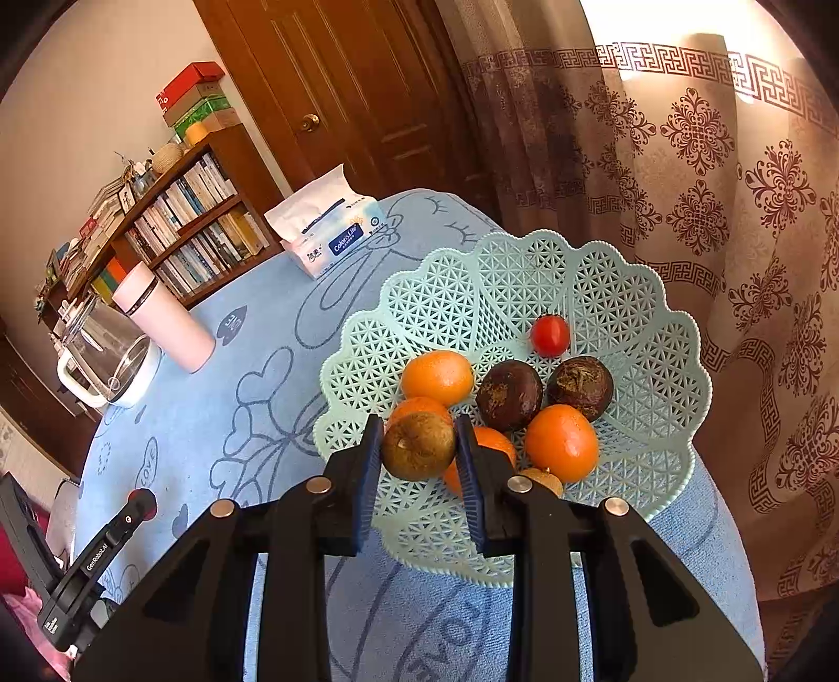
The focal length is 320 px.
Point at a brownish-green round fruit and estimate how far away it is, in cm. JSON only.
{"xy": [418, 445], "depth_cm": 11.1}
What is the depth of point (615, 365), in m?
0.17
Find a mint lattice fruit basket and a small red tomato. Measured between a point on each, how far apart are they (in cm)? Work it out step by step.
Mint lattice fruit basket: pixel (525, 273), depth ≈ 22.3 cm
Small red tomato: pixel (549, 334), depth ≈ 19.3 cm
Offset across the image ≈ 4.6 cm
Depth offset = 22.3 - 19.3 = 3.0 cm
Total distance = sqrt(offset across the image^2 + depth offset^2) = sqrt(4.6^2 + 3.0^2) = 5.5 cm
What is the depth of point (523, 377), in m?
0.17
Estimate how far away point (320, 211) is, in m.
0.39
